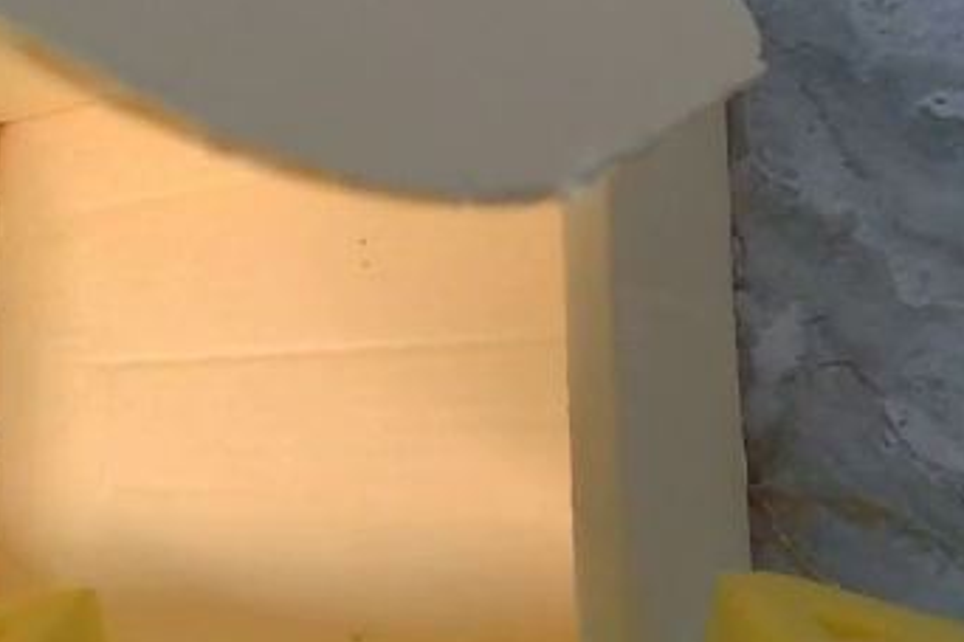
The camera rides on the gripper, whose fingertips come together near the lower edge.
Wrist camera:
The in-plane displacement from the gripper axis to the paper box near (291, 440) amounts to 0.017 m left and 0.033 m down.
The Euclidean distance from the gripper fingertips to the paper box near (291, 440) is 0.080 m.
